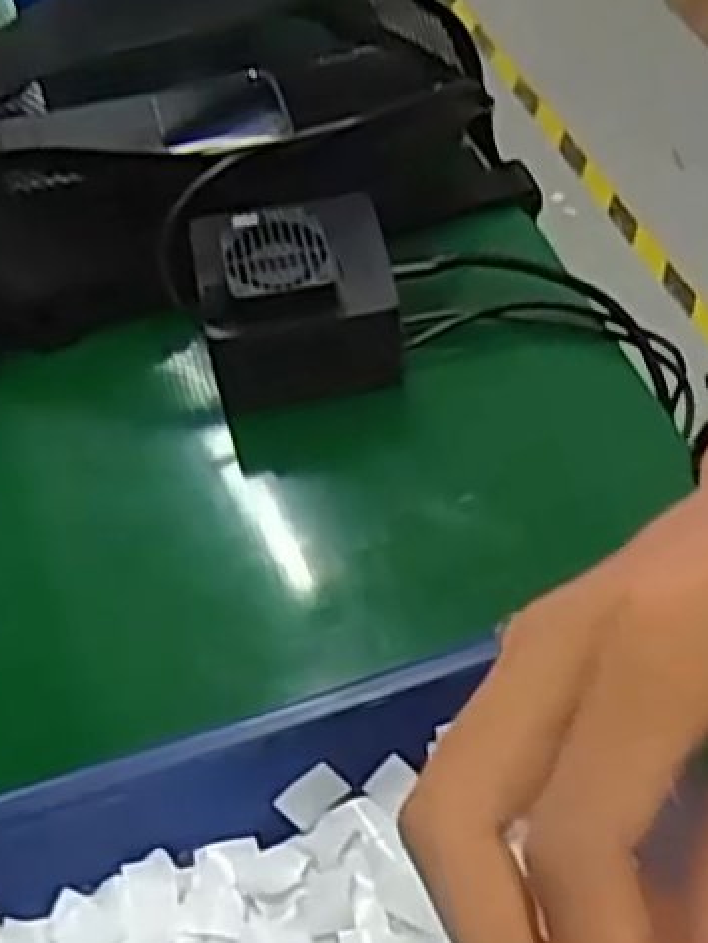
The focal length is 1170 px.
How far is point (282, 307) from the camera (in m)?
0.447
